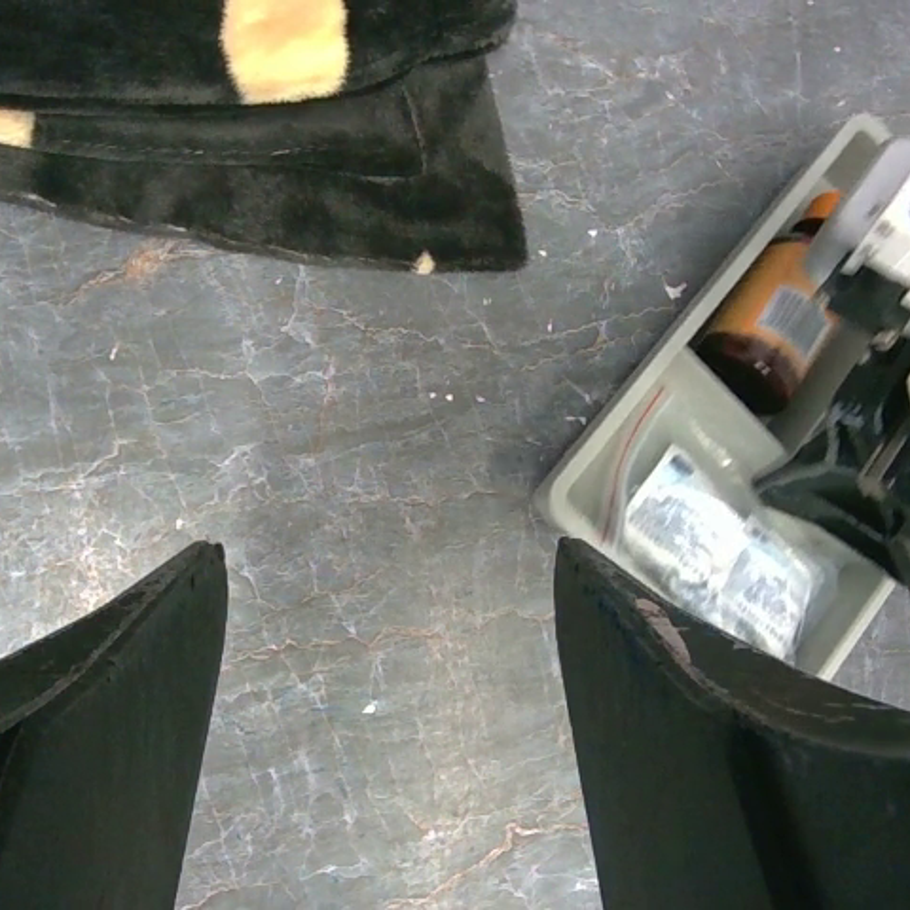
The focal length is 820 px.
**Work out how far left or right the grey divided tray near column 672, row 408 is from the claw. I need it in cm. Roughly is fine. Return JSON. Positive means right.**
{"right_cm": 12}

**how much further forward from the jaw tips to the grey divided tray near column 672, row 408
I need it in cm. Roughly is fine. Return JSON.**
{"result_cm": 16}

